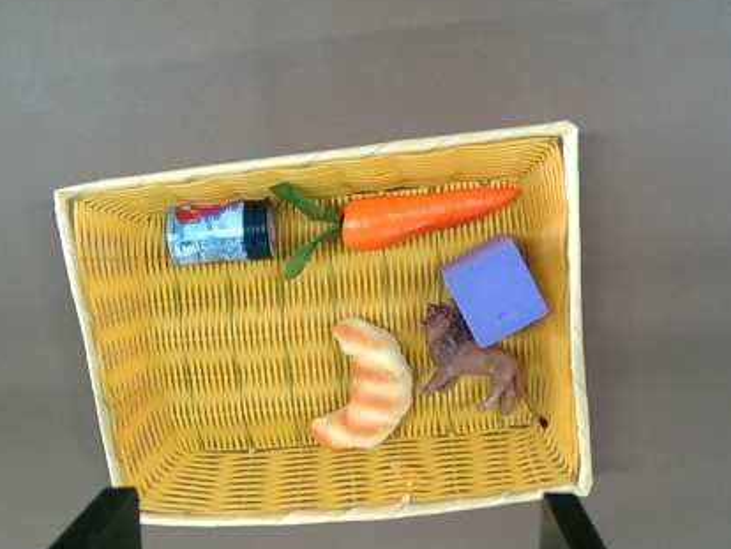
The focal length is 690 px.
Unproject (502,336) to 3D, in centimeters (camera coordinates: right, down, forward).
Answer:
(10.4, 4.7, 51.6)

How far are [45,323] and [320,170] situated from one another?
295 millimetres

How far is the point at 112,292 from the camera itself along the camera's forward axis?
0.564 metres

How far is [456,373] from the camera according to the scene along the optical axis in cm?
55.4

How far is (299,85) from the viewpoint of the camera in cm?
55.6

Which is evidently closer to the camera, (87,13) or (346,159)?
(346,159)

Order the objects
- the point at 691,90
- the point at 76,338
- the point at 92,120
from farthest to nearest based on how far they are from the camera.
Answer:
the point at 76,338 > the point at 92,120 > the point at 691,90

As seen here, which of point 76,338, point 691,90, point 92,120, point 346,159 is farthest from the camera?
point 76,338

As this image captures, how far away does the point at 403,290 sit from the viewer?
22.70 inches

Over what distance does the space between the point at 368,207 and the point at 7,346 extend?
0.351m

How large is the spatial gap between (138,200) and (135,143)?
0.065 metres

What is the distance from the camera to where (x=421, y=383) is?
583 mm

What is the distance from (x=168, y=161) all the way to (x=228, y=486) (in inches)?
11.03

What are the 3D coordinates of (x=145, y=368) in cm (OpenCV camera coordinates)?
(-18.9, 8.1, 59.8)

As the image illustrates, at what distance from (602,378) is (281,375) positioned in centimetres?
27.7

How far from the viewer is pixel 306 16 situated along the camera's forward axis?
545mm

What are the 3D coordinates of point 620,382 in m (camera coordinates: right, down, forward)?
(0.220, 0.093, 0.581)

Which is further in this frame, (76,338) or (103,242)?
(76,338)

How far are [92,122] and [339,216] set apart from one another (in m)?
0.224

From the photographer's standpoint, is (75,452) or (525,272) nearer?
(525,272)

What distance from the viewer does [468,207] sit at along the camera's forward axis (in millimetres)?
536

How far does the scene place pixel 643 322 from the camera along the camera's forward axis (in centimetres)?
57.0

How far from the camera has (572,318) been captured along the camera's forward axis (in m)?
0.506
